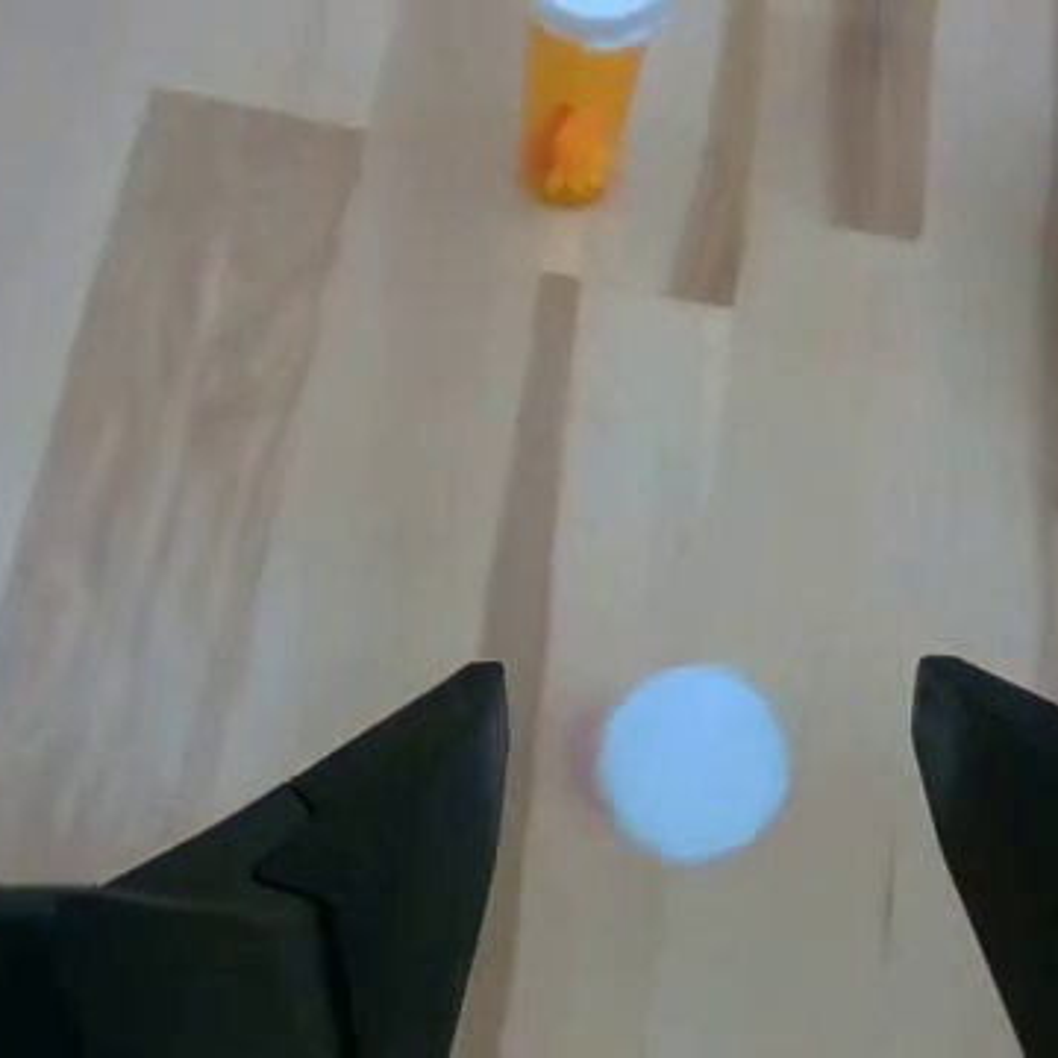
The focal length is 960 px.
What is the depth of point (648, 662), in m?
0.194
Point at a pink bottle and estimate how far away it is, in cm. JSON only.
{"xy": [692, 768], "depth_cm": 13.0}
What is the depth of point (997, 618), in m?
0.208
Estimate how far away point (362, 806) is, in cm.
7.1
